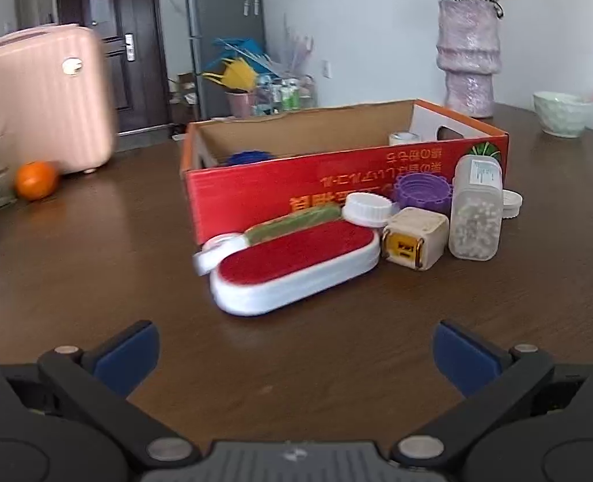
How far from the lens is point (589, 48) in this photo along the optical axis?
64.3 centimetres

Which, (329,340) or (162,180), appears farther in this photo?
(162,180)

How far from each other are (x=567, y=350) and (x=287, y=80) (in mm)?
2226

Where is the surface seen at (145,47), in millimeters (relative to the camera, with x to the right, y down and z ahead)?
(-1676, -2114, 4200)

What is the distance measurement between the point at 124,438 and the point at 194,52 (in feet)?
10.765

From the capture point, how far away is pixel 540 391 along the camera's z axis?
0.252 ft

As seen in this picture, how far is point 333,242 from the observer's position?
1.029 ft

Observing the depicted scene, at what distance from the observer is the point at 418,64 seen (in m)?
1.305

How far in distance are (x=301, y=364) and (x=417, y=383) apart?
67 millimetres

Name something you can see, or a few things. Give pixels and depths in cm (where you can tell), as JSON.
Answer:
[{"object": "green bowl", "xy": [562, 112], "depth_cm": 61.3}, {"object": "red-and-white lint brush", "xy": [294, 262], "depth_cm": 29.2}, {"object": "tape roll", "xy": [400, 137]}, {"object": "clear pill bottle", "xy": [475, 207]}, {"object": "red cardboard box", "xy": [346, 173], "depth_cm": 37.7}, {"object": "purple lid", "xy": [421, 191], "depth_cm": 35.9}]

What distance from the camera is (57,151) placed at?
1.920 feet

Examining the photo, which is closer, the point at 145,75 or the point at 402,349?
the point at 402,349

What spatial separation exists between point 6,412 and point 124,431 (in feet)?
0.078

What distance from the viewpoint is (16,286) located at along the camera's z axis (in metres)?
0.335

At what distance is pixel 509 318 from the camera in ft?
0.845

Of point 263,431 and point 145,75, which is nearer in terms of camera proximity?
point 263,431

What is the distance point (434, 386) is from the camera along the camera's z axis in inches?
8.55

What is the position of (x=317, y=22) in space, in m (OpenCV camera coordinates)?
(0.107, -1.117, 2.003)
